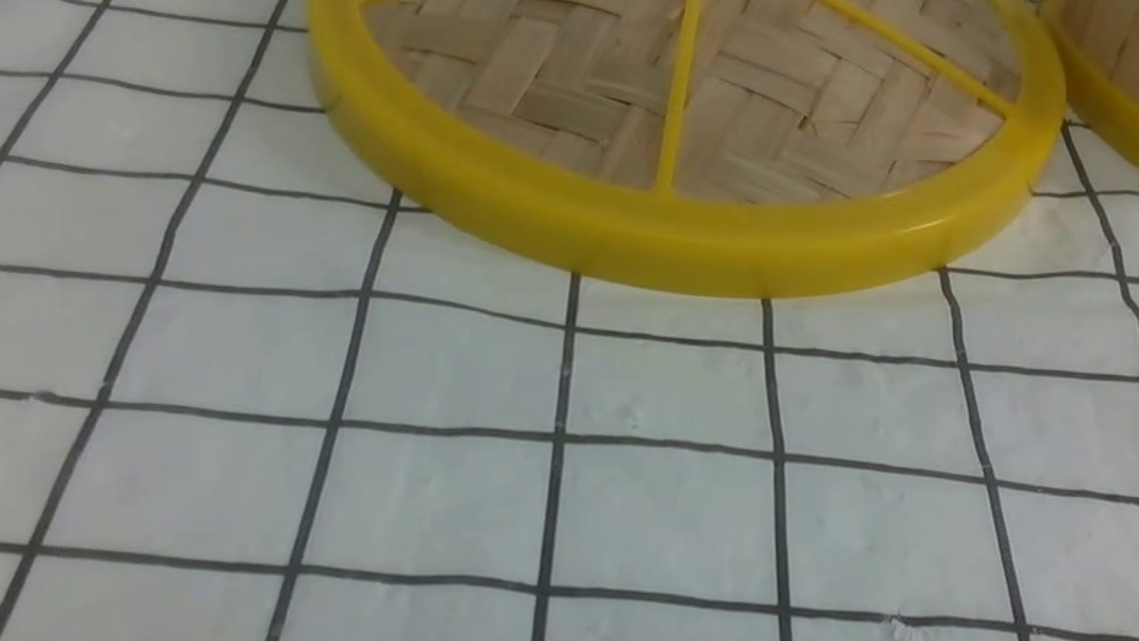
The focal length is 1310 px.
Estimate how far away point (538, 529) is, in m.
0.265
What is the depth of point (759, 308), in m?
0.324
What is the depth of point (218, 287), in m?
0.304
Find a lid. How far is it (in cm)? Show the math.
Pixel: (811, 170)
Opposite edges: (327, 100), (1062, 100)
Span in pixels = 1062 - 327 = 735 px
Actual span ≈ 20.8 cm
Distance = focal length · actual span / span in pixels = 1310 · 20.8 / 735 = 37.1 cm
